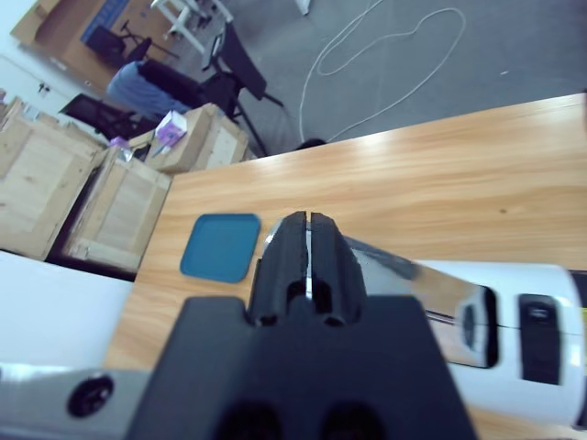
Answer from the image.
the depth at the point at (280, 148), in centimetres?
193.9 centimetres

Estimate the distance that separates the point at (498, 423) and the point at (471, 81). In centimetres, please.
155.6 centimetres

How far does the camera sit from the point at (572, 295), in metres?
0.156 metres

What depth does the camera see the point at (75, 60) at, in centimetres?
309.5 centimetres

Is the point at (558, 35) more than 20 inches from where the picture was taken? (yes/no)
yes

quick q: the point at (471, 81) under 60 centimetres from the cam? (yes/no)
no

